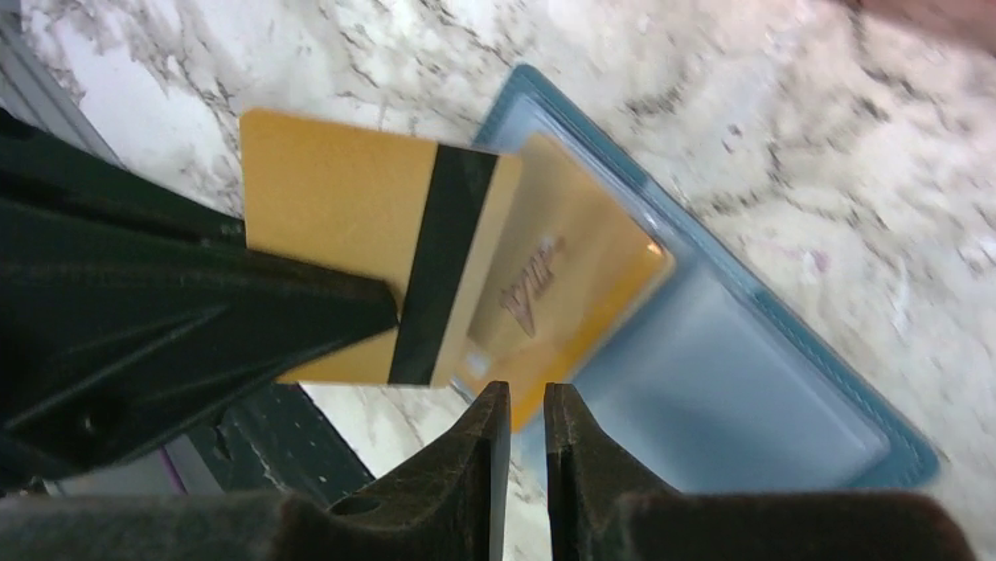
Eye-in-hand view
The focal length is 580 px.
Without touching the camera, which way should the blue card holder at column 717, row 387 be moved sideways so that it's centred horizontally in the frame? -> left
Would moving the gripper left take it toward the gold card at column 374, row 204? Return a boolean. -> True
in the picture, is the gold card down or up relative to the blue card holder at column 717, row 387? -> up
